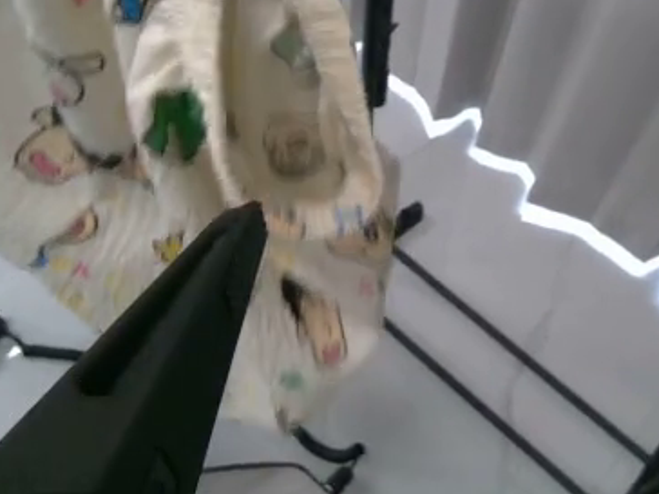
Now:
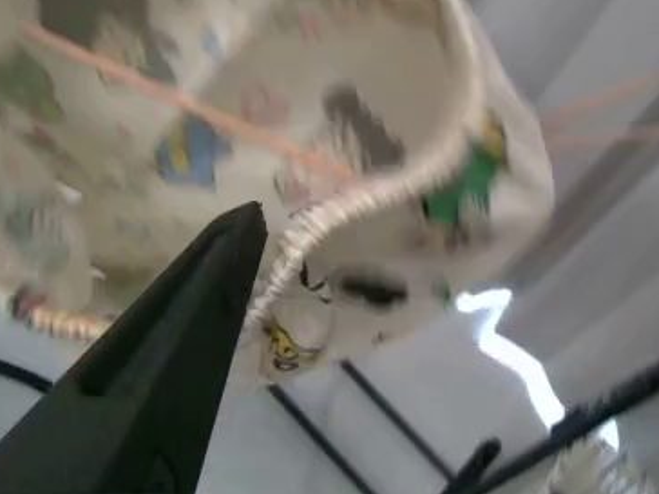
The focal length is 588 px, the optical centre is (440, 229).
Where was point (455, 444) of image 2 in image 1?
[646, 426]
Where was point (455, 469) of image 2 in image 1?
[650, 450]
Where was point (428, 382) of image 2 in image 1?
[606, 364]
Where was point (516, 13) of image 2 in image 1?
out of view
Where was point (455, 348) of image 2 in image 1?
[629, 325]
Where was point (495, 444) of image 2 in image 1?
out of view
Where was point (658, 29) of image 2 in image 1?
out of view
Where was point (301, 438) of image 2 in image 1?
[489, 433]
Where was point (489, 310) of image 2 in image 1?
out of view
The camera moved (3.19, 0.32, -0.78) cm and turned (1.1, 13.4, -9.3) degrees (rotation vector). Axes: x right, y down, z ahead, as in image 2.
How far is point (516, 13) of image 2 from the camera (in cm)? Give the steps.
Same point in image 1: out of view, so can't triangulate
Estimated depth: about 104.9 cm
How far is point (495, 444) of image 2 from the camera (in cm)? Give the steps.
Same point in image 1: out of view, so can't triangulate
Estimated depth: about 122.3 cm
